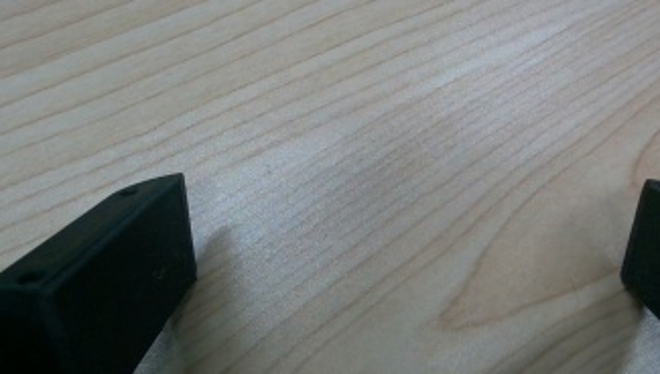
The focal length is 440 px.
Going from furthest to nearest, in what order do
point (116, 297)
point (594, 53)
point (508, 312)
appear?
point (594, 53), point (508, 312), point (116, 297)

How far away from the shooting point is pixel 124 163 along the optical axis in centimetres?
11.3

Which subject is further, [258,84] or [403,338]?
[258,84]

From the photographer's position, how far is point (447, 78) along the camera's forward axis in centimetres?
11.5

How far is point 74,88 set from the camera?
0.123 m

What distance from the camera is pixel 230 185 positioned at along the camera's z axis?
108 mm

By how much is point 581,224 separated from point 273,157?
7.5 centimetres

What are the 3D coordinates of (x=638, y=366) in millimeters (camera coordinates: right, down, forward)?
(63, 37, 85)

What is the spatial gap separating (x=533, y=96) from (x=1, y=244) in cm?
13.4

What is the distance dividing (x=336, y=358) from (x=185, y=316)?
0.033m

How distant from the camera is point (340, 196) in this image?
0.344ft

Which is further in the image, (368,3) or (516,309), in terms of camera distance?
(368,3)

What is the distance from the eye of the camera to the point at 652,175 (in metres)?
0.100

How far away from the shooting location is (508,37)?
11.9cm

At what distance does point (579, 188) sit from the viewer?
0.329 ft

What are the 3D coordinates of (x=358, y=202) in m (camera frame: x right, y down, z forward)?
(0.007, 0.004, 0.104)

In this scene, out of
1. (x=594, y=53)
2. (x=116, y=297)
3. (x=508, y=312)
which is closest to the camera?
(x=116, y=297)

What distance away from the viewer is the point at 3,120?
0.121m

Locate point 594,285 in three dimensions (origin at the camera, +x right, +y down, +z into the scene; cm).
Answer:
(5.8, 2.2, 9.2)

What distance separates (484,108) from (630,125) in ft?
0.123

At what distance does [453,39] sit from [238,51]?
6.0 cm

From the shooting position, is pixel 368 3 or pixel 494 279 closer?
pixel 494 279
